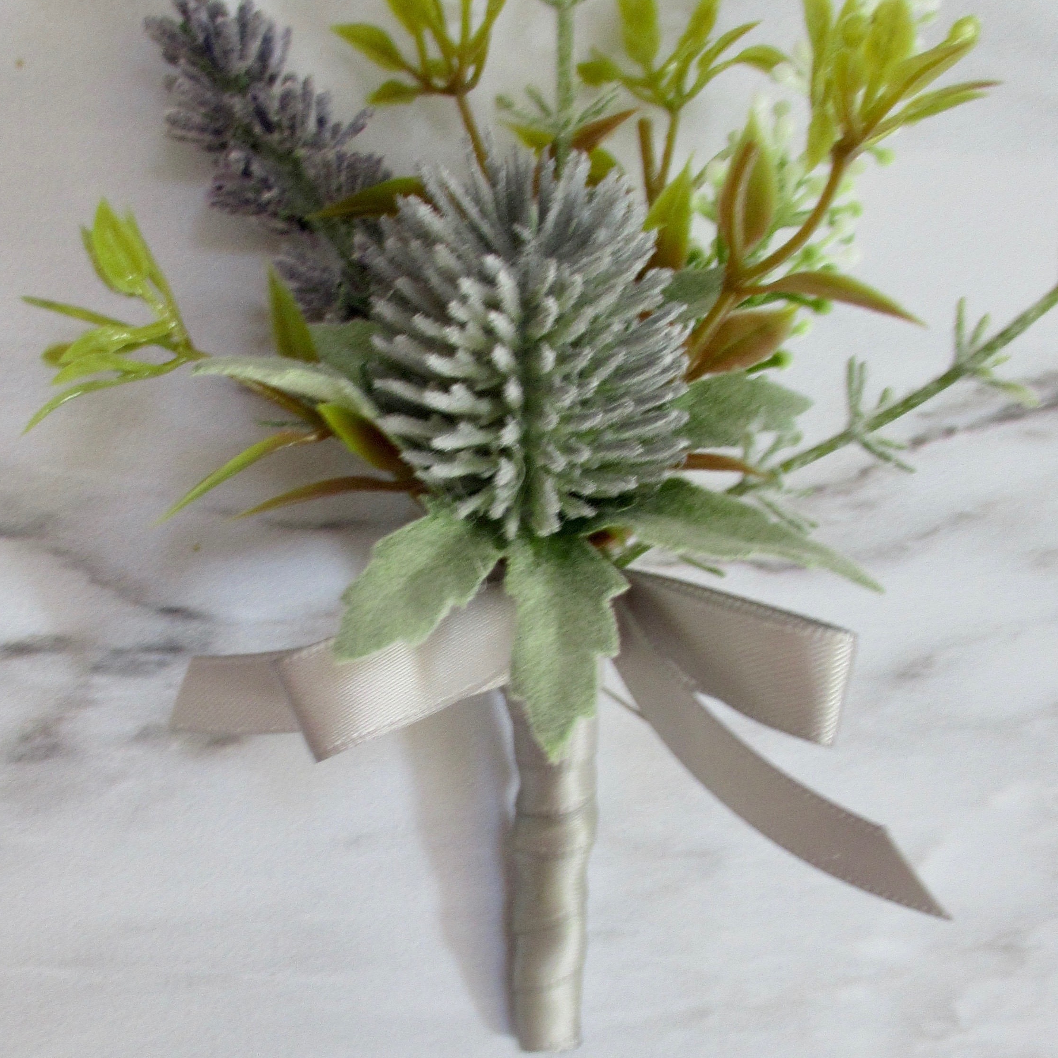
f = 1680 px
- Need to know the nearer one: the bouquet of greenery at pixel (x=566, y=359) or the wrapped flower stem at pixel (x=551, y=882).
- the bouquet of greenery
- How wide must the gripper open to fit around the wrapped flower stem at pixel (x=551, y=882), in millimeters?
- roughly 9 mm
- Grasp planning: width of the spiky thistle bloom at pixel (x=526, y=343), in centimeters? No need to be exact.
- roughly 4 cm
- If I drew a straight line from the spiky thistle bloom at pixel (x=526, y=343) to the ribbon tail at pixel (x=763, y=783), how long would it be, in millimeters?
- roughly 57 mm
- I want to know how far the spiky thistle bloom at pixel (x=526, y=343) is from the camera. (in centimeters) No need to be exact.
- roughly 17 cm
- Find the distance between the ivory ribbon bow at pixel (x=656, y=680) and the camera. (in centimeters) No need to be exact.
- roughly 19 cm
